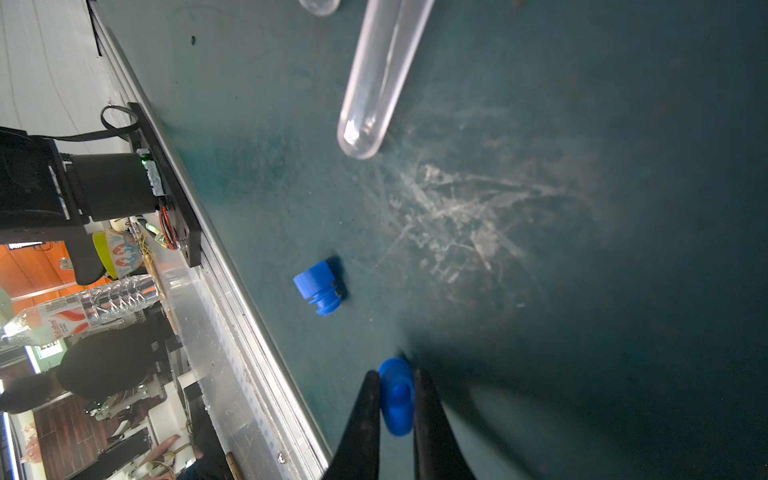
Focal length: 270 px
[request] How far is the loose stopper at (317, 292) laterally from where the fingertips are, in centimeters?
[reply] Maybe 3.2 centimeters left.
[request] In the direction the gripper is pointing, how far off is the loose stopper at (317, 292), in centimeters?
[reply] Approximately 2.8 centimeters.
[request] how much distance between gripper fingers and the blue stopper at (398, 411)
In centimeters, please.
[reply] I'd put it at 1.1 centimeters.
